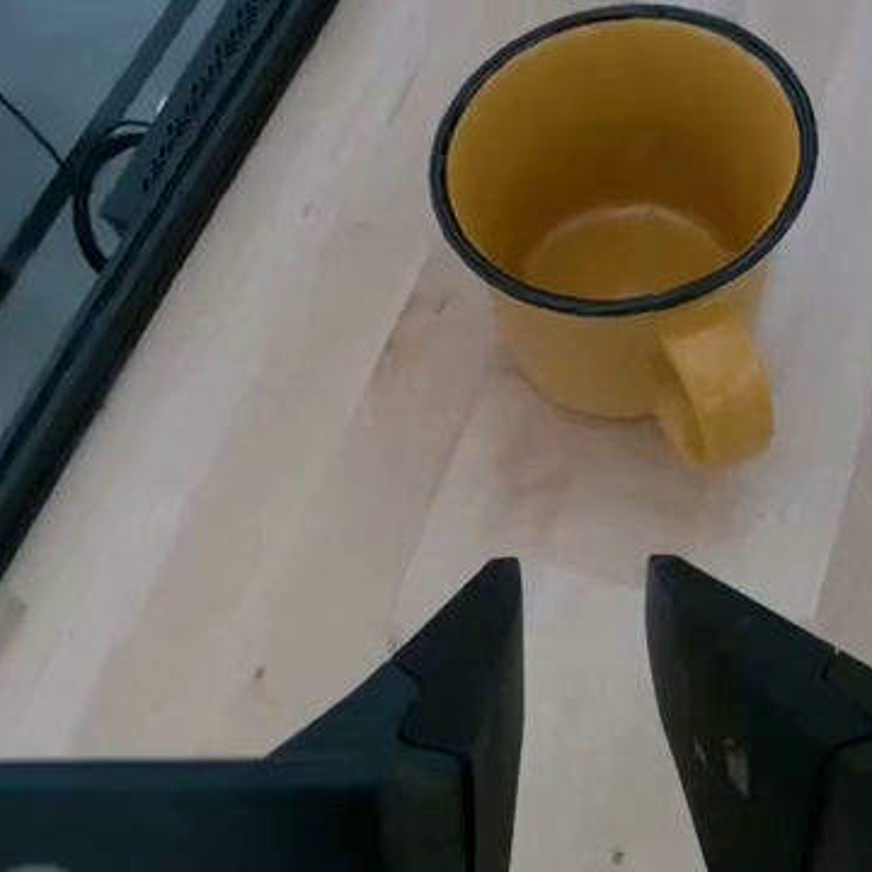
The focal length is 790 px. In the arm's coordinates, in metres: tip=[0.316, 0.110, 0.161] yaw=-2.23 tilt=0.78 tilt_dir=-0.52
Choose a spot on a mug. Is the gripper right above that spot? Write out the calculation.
Mug: pixel (626, 156)
Going straight down, the gripper lands at: (605, 705)
Offset right in the picture ~ 0.019 m
Offset up in the picture ~ 0.192 m
Picture right, in the arm's axes = (cos(yaw), sin(yaw)) = (cos(-2.23), sin(-2.23)) = (-0.612, -0.790)
Picture up, in the arm's axes = (-sin(yaw), cos(yaw)) = (0.790, -0.612)
Move = offset right * picture right + offset up * picture up = 0.019 * (-0.612, -0.790) + 0.192 * (0.790, -0.612) = (0.140, -0.133) m
New position = tip + move = (0.316, 0.110) + (0.140, -0.133) = (0.456, -0.023) m
Length of the move = sqrt(0.140**2 + (-0.133)**2) = 0.193 m
Lined up (within 0.02 m)? 0.193 >= 0.02, so no
